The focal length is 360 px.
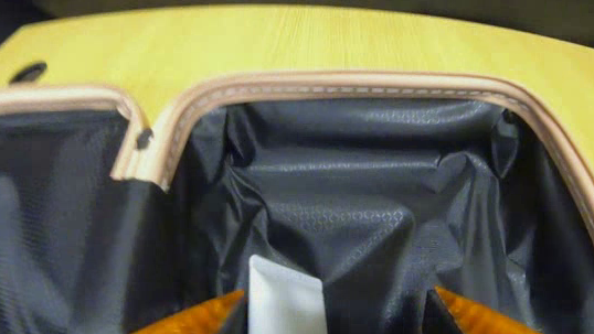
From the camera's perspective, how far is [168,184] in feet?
0.493

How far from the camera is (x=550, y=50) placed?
0.340m

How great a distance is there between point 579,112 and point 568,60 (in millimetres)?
121

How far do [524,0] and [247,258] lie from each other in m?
0.439

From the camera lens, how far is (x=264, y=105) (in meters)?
0.191

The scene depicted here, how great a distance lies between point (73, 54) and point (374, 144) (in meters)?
0.358

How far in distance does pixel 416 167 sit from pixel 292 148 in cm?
7.9

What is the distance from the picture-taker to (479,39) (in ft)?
1.130

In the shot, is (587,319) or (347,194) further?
(347,194)

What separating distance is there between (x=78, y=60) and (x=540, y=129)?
43.1 centimetres

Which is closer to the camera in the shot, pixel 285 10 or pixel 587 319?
pixel 587 319

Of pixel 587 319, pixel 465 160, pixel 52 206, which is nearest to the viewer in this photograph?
pixel 587 319

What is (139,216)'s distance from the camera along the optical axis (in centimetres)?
13.1

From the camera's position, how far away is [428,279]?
0.531 ft

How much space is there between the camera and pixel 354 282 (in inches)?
6.51

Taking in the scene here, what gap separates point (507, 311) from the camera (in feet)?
0.480

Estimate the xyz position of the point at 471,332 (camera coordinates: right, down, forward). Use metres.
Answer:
(0.056, 0.065, 0.095)

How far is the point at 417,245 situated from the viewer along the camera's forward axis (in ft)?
0.573

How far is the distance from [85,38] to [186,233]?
352 millimetres

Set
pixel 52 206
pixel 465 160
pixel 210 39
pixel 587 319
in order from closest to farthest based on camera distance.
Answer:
pixel 587 319, pixel 52 206, pixel 465 160, pixel 210 39

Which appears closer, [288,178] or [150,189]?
[150,189]

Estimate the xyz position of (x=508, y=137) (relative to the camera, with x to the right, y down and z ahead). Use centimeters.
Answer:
(13.2, -2.1, 19.0)

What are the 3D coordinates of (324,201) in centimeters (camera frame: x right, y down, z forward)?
(1.5, 2.2, 19.5)
